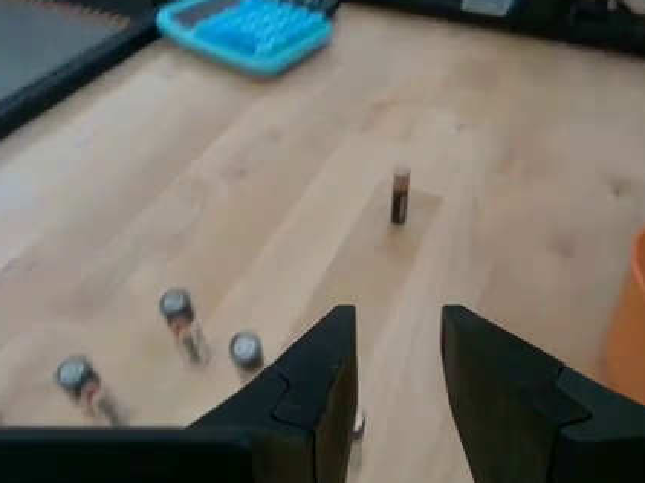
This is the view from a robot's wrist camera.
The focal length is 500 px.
Input: Along the gripper's pointing direction, how far is the fingertip plane from the small dark-and-silver cylindrical battery located at (178, 314)?
Output: 11 cm
Input: Say whether the blue calculator is less than 30 cm from the pincer tips. Reply YES or NO.
Output: NO
Input: For the next grasp on the small dark-and-silver cylindrical battery located at (178, 314), shift left or shift right?
Output: left
